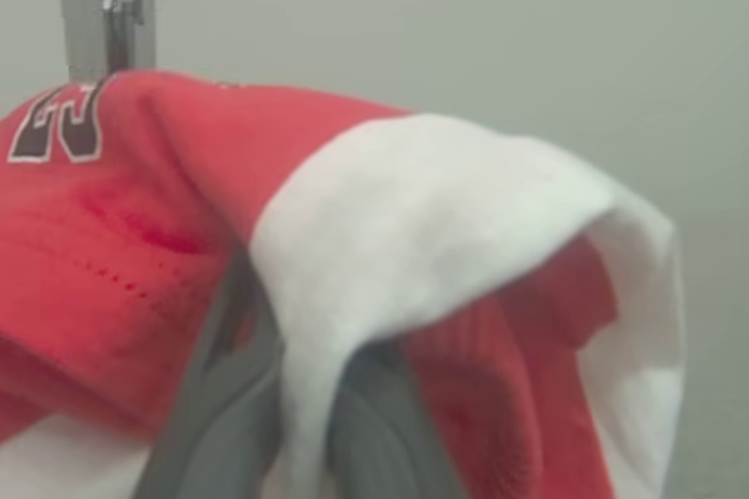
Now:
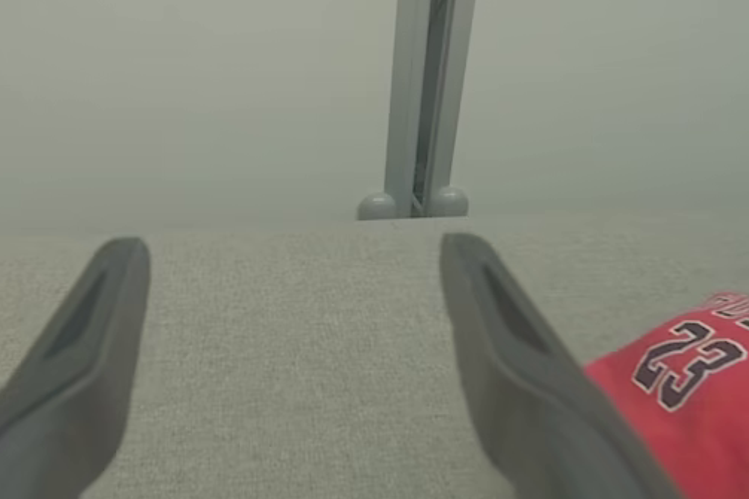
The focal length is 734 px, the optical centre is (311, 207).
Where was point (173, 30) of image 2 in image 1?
out of view
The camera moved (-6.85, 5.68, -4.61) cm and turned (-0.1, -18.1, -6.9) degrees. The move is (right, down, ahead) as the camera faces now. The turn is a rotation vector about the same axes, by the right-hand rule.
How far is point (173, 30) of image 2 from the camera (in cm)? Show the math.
In image 1: out of view, so can't triangulate
Depth by eye ≈ 65.2 cm
